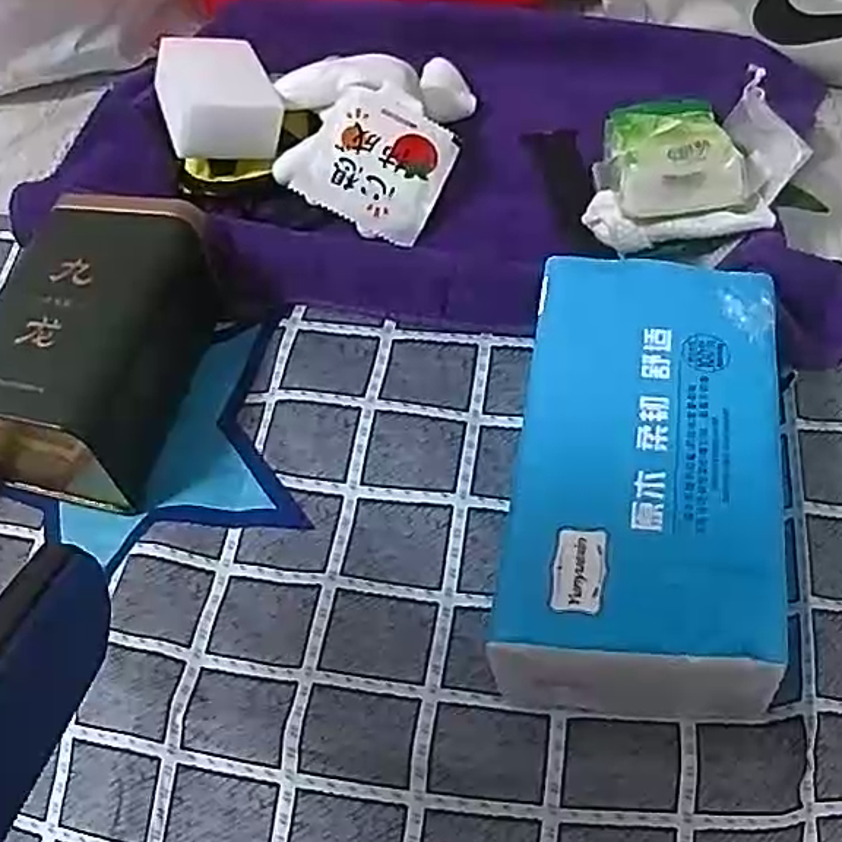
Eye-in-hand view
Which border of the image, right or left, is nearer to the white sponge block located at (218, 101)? Left
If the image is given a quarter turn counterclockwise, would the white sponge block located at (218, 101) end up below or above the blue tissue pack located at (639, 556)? Below
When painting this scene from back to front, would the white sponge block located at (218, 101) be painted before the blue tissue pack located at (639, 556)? Yes
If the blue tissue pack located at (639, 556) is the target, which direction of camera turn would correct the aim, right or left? Right
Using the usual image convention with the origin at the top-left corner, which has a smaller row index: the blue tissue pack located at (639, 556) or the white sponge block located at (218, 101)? The white sponge block
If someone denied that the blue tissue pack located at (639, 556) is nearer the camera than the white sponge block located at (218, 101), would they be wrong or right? Wrong
